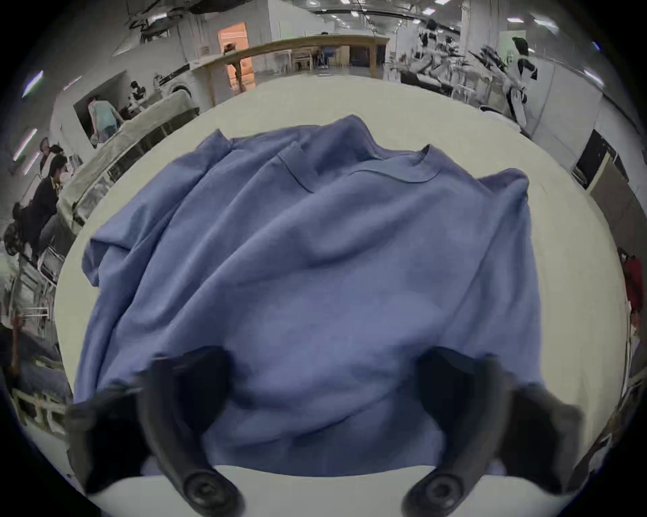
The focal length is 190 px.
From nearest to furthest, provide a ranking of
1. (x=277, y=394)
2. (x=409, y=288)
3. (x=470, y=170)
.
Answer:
(x=277, y=394) < (x=409, y=288) < (x=470, y=170)

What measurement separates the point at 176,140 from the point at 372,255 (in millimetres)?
514

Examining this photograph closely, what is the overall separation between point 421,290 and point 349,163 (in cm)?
15.6

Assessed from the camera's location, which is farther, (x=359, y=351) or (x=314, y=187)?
(x=314, y=187)

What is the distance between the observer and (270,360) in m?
0.124

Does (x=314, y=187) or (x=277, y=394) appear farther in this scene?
(x=314, y=187)

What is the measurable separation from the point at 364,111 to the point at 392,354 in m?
0.371

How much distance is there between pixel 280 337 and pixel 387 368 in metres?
0.081

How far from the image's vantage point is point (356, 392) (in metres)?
0.114

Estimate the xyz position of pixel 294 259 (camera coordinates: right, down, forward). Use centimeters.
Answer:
(-2.3, 0.0, 14.8)

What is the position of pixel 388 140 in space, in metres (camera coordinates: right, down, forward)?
(0.084, -0.155, 0.210)

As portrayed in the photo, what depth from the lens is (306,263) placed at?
15.0cm

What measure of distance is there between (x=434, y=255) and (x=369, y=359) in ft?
0.342

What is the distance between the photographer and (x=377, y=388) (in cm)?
11.4

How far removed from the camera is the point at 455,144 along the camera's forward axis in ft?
0.705

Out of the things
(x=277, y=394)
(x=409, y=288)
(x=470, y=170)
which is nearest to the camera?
(x=277, y=394)

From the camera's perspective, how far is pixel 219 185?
0.603 ft

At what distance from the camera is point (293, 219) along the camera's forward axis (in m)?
0.149

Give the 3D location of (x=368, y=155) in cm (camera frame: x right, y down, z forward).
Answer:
(5.3, -12.3, 20.3)

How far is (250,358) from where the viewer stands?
0.126 metres

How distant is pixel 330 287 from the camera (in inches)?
5.72

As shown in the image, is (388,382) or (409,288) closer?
(388,382)

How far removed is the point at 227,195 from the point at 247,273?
10.0 cm
